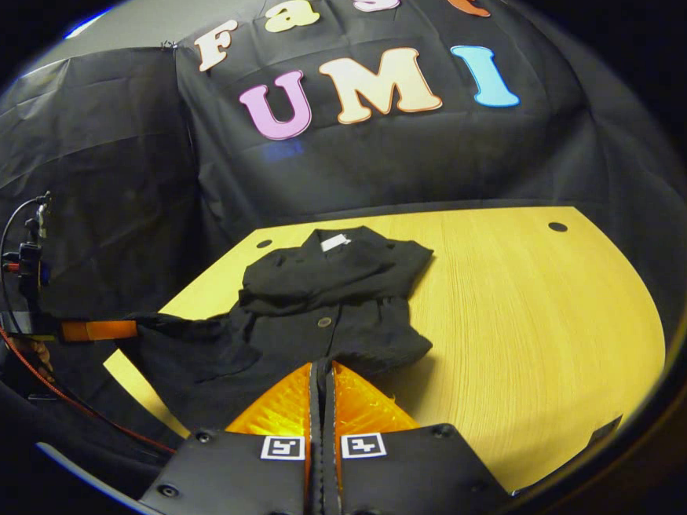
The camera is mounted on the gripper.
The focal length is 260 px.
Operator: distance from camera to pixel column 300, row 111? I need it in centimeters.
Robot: 82.0 cm
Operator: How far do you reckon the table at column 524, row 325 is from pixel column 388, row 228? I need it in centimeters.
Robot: 44.9 cm
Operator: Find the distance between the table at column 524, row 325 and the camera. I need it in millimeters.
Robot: 276 mm
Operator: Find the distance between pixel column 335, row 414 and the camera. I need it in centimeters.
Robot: 8.8 cm
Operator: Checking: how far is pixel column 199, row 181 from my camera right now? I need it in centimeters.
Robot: 108.5 cm
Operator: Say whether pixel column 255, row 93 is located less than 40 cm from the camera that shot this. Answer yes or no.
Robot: No
